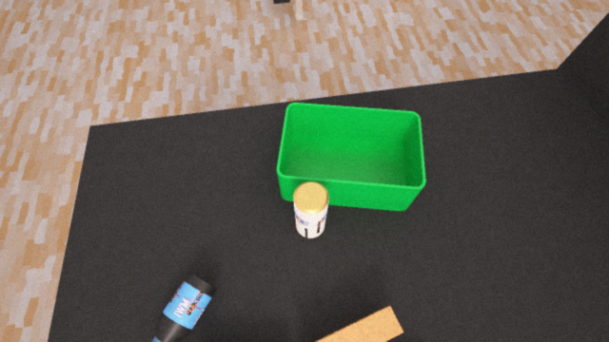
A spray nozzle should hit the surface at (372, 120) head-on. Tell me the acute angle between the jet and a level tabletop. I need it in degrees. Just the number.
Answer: 0
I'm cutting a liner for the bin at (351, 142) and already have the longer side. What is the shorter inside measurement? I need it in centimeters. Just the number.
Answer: 15
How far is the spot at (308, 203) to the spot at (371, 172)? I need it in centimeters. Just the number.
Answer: 22
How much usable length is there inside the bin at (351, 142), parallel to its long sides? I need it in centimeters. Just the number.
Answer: 24
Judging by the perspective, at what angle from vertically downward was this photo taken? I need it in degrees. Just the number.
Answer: 28
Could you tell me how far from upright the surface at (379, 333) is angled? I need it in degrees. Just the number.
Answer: 90
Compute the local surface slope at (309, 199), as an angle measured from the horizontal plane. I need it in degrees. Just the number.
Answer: 0
